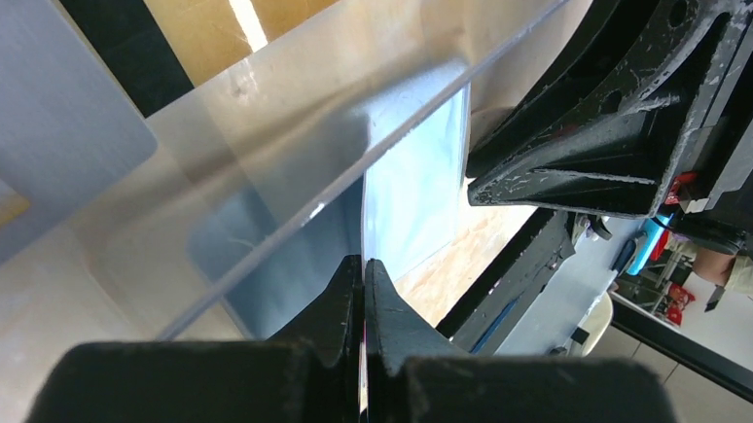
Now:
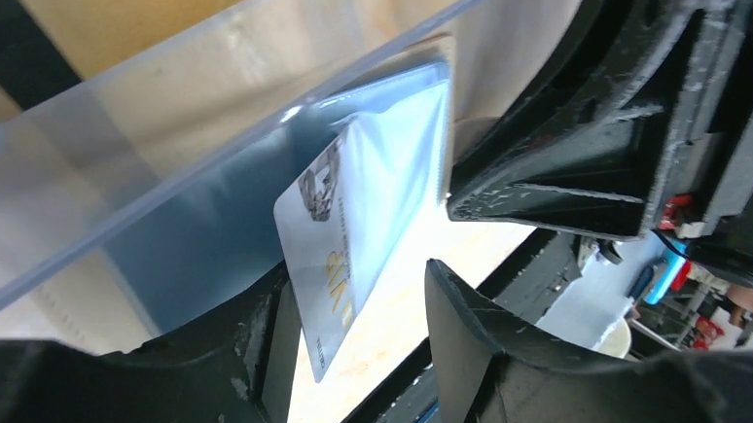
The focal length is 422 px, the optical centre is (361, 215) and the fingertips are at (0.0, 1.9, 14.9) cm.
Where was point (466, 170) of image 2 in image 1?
[484, 157]
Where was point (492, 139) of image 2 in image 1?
[510, 126]
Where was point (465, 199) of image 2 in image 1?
[487, 185]
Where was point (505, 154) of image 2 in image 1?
[527, 142]
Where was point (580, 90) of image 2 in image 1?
[602, 82]
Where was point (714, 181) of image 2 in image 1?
[722, 161]
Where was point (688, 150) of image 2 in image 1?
[697, 134]
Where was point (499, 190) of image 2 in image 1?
[520, 175]
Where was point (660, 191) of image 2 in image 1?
[672, 172]
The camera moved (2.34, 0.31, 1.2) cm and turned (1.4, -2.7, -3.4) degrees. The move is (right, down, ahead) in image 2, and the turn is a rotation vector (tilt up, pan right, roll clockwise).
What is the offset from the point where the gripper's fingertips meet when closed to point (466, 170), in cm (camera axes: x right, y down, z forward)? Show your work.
Same point in image 1: (484, 157)
Lens distortion: small
Corrected for the turn = (484, 157) rotated by (-1.4, 2.7, 3.4) degrees = (508, 175)
Shift in x = 508 - 466 = 42 px
Pixels from centre = 508 - 361 = 147 px
Depth = (focal length * move right - pixels from centre * move ahead) / shift = (422 * 2.34 - 147 * 1.2) / 42 = (987.48 - 176.4) / 42 = 811.08 / 42 = 19.3 cm
Right of the camera = (x - centre x) * depth / focal length = (466 - 361) * 19.3 / 422 = 4.8 cm
Down from the camera = (y - centre y) * depth / focal length = (170 - 215) * 19.3 / 422 = -2.1 cm
From the fingertips = (right, down, depth) - fingertips = (4.8, -2.1, 19.3) - (0.0, 1.9, 14.9) = (4.8, -4.0, 4.4) cm
Between the fingers? no
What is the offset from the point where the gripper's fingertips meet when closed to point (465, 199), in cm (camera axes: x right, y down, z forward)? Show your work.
Same point in image 1: (487, 185)
Lens distortion: small
Corrected for the turn = (487, 185) rotated by (-1.4, 2.7, 3.4) degrees = (510, 203)
Shift in x = 510 - 465 = 45 px
Pixels from centre = 510 - 361 = 149 px
Depth = (focal length * move right - pixels from centre * move ahead) / shift = (422 * 2.34 - 149 * 1.2) / 45 = (987.48 - 178.8) / 45 = 808.68 / 45 = 18.0 cm
Right of the camera = (x - centre x) * depth / focal length = (465 - 361) * 18.0 / 422 = 4.4 cm
Down from the camera = (y - centre y) * depth / focal length = (199 - 215) * 18.0 / 422 = -0.7 cm
From the fingertips = (right, down, depth) - fingertips = (4.4, -0.7, 18.0) - (0.0, 1.9, 14.9) = (4.4, -2.6, 3.1) cm
Between the fingers? no
